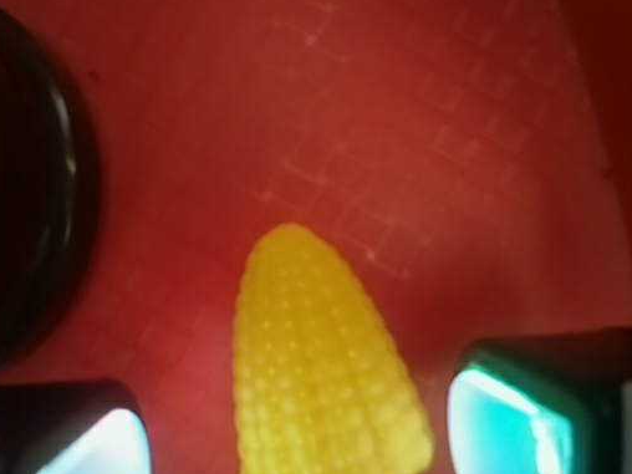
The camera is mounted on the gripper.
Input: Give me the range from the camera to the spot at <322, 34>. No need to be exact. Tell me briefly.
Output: The camera is 9 cm from the spot at <322, 34>.
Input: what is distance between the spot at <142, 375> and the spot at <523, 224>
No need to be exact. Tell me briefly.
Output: Just about 8 cm.
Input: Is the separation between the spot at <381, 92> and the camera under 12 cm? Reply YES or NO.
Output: YES
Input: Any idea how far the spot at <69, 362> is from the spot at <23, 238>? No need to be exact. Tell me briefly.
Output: Close to 3 cm.
